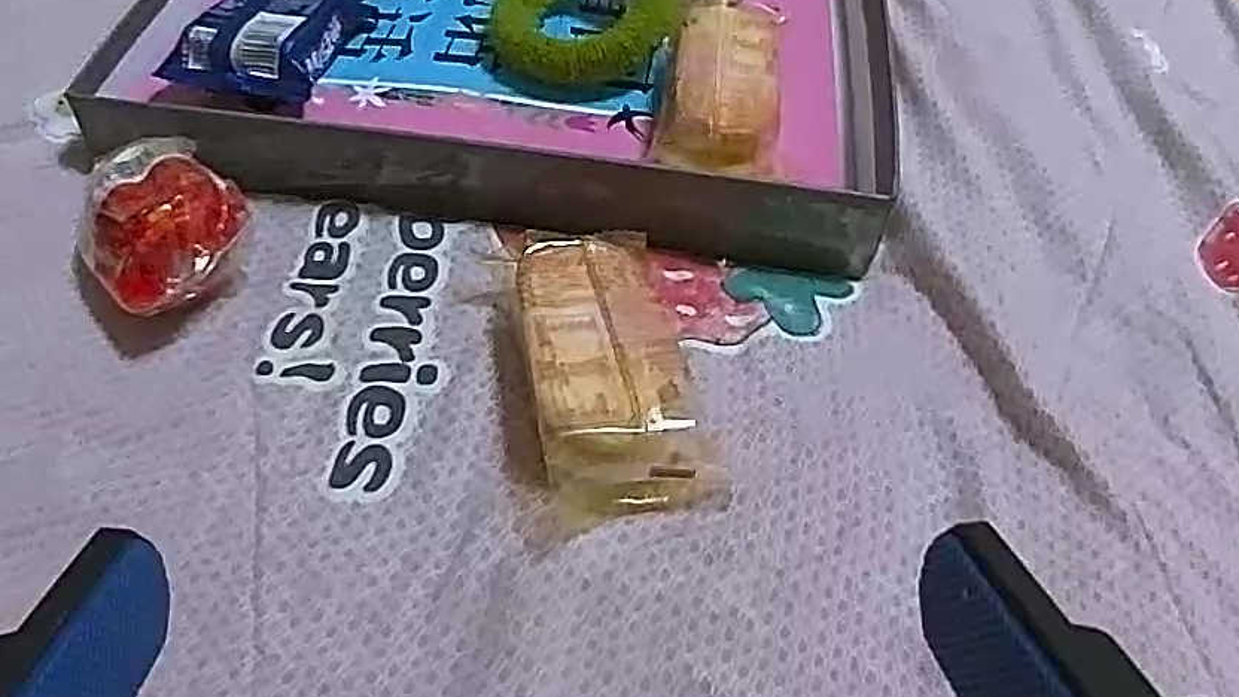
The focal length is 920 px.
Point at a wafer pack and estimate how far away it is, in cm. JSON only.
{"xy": [611, 383], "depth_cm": 22.5}
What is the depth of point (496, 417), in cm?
25.0
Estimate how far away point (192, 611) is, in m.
0.21
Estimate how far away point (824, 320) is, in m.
0.28
